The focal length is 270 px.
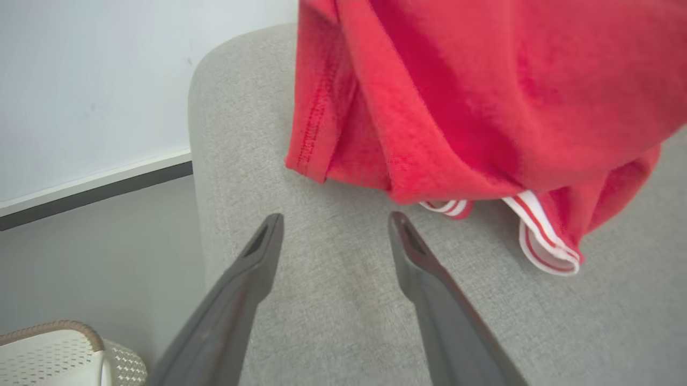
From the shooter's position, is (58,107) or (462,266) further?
(58,107)

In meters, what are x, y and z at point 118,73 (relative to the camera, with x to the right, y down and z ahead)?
(-0.372, -0.232, 0.414)

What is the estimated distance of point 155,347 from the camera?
399mm

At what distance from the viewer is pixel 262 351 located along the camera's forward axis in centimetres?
13.3

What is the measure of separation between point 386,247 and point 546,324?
86 millimetres

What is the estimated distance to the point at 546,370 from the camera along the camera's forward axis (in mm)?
118

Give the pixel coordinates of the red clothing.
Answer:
(456, 96)

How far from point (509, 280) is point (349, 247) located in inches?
3.33

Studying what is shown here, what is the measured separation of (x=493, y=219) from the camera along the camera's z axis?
146mm

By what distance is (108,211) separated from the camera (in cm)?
50.3

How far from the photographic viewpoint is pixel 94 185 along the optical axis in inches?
20.70

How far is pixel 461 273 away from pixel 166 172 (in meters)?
0.629

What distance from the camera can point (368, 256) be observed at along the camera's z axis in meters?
0.143

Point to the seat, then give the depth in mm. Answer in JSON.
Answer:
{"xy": [333, 311], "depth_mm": 133}

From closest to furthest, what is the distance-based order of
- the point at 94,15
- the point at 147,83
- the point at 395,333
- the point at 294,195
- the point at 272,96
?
the point at 395,333, the point at 294,195, the point at 272,96, the point at 94,15, the point at 147,83

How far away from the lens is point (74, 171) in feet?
1.671

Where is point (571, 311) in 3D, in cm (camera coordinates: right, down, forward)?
(11.4, 4.9, 12.7)

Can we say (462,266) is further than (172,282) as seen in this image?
No

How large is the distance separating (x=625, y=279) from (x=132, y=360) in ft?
1.772
